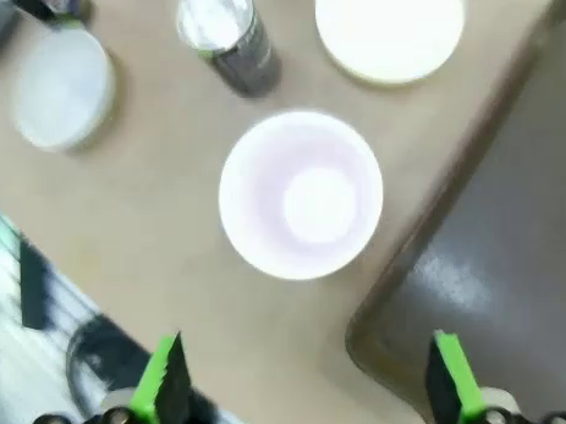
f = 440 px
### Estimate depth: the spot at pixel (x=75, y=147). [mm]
398

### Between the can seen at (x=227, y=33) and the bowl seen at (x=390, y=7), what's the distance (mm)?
146

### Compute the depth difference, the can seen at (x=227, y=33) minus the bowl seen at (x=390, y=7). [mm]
-62

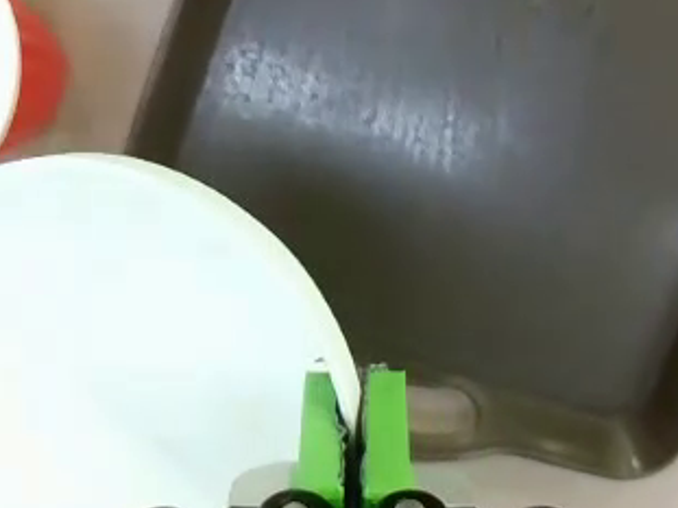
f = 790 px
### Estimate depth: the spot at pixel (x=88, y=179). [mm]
170

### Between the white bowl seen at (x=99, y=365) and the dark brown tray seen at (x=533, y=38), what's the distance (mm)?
238

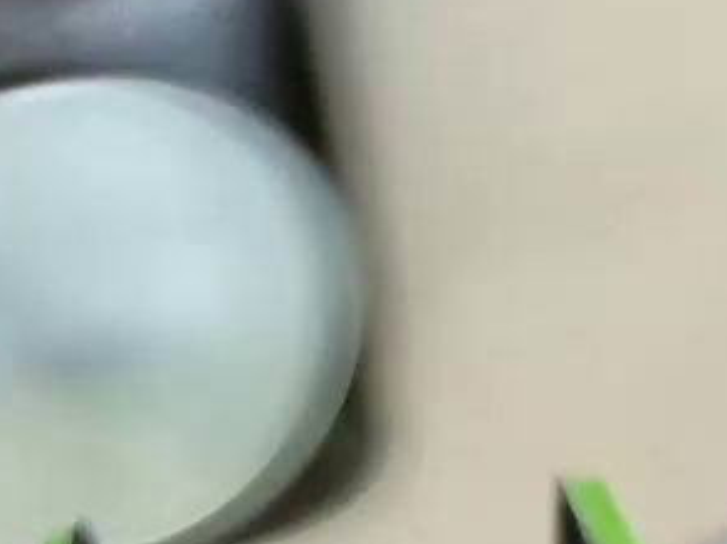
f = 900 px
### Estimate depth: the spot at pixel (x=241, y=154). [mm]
232

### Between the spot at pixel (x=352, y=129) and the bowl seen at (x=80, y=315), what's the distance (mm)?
89

